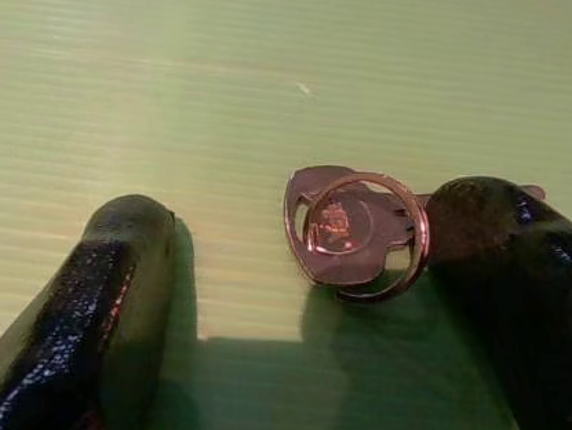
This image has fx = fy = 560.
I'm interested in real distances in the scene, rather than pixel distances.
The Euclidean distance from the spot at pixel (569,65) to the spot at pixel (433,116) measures 0.04 metres.
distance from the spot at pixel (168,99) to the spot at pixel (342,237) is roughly 0.05 metres
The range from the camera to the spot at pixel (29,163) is 0.12 metres.
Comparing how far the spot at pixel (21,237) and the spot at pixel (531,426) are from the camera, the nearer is the spot at pixel (531,426).
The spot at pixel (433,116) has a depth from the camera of 0.13 metres.
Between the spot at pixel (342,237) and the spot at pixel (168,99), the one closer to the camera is the spot at pixel (342,237).
